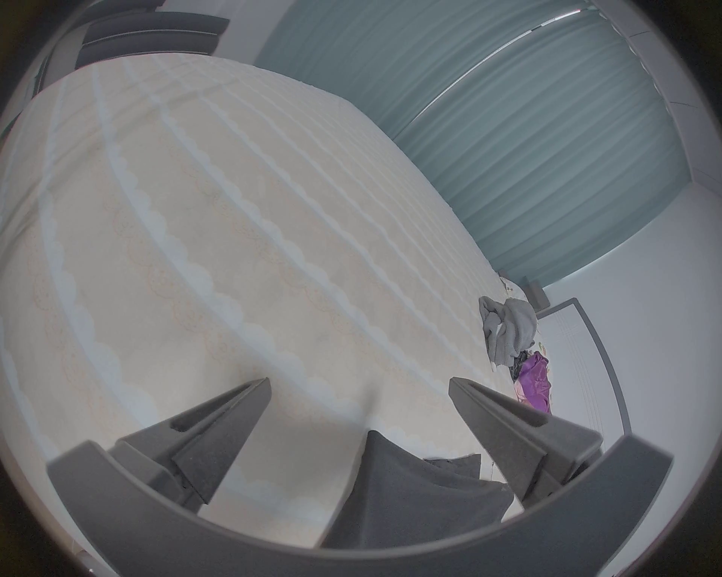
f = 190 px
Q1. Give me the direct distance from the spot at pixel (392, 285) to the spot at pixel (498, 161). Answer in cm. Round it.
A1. 142 cm.

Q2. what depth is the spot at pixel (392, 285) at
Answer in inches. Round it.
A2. 10 in.

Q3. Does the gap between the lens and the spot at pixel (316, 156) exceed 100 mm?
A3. Yep.

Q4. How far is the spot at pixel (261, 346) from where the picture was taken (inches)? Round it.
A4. 5 in.

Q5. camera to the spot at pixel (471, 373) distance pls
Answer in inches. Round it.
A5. 11 in.

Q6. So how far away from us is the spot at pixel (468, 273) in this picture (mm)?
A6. 549 mm.

